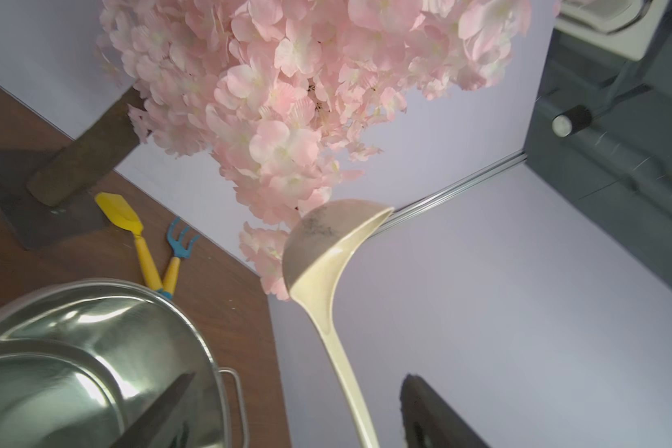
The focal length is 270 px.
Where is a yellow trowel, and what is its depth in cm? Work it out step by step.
Pixel: (111, 202)
Opposite edges: (107, 192), (162, 283)
Span in the image = sqrt((162 - 107)**2 + (283 - 192)**2) = 106 px
Actual span ~ 20.0 cm
Depth = focal length * actual span / span in the image = 270 * 20.0 / 106 = 50.9 cm
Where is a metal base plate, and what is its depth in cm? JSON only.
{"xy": [41, 226], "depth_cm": 41.9}
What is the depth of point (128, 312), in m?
0.32
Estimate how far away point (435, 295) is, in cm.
77.7
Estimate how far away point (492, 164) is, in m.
0.87
